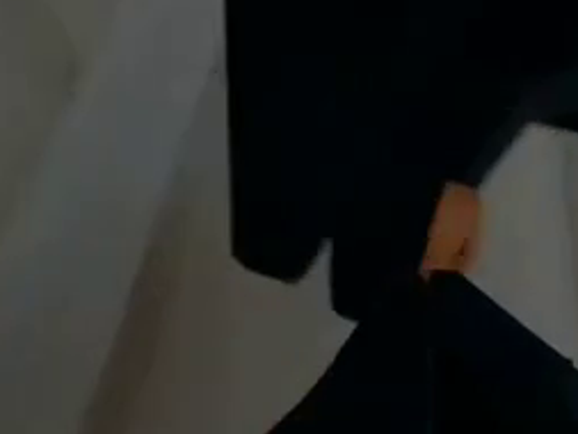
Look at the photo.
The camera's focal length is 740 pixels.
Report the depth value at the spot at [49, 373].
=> 240 millimeters
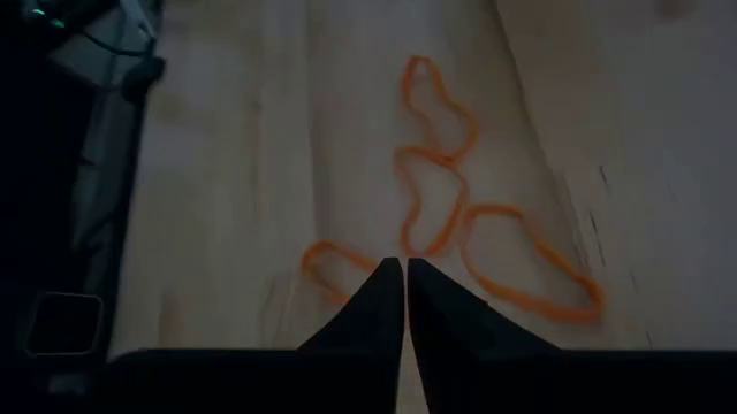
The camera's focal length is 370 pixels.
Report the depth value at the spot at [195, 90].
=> 348 millimeters
